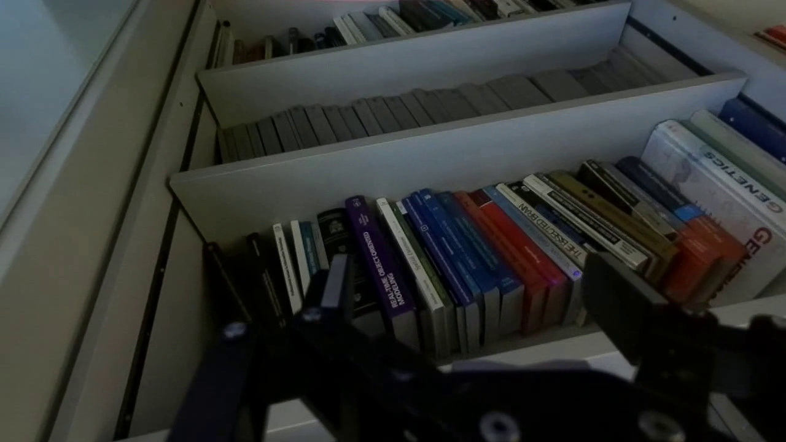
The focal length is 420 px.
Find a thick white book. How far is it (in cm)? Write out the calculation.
Pixel: (729, 195)
Opposite edges: (689, 130), (764, 287)
Apparent size = √((764 − 689)² + (287 − 130)²) = 174 px
Physical size ≈ 29.3 cm
Depth = focal length × physical size / apparent size = 420 × 29.3 / 174 = 70.7 cm
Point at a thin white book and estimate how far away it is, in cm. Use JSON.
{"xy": [432, 314], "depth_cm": 64.1}
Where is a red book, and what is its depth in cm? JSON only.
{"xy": [511, 234], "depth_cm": 74.6}
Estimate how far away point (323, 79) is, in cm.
96.7
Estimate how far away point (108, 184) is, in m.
0.53
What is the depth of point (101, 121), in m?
0.54
